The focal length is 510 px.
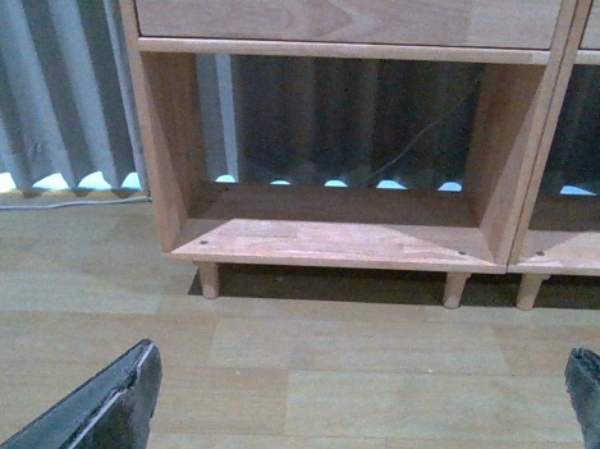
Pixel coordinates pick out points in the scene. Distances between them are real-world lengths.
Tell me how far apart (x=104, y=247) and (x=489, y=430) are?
81.0cm

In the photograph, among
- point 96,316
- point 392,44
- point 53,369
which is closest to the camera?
point 392,44

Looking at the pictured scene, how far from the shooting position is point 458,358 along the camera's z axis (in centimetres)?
83.7

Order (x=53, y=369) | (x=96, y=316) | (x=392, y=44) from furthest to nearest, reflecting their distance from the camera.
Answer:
(x=96, y=316) > (x=53, y=369) > (x=392, y=44)

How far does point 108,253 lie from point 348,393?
1.908 feet

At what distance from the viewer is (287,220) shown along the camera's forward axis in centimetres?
95.6

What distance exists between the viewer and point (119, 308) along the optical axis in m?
0.927

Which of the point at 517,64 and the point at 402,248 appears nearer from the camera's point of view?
the point at 517,64

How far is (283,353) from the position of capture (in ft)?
2.761

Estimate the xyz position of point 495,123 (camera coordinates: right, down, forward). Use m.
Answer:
(0.331, -0.170, 0.860)

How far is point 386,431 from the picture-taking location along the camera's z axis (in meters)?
0.709

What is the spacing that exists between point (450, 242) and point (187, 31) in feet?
1.809

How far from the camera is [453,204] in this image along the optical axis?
99.2cm

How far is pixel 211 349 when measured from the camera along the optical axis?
2.772 feet

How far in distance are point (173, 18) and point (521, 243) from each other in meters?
0.643

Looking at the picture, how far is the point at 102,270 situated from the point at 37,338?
0.191 m

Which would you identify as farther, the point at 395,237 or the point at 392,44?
the point at 395,237

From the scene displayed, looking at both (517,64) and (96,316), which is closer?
(517,64)

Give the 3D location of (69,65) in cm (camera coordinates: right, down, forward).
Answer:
(-43.2, -29.7, 98.7)

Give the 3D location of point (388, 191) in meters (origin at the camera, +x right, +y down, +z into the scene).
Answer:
(0.178, -0.066, 1.028)

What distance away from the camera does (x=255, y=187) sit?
1.031 metres

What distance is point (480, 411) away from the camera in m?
0.737
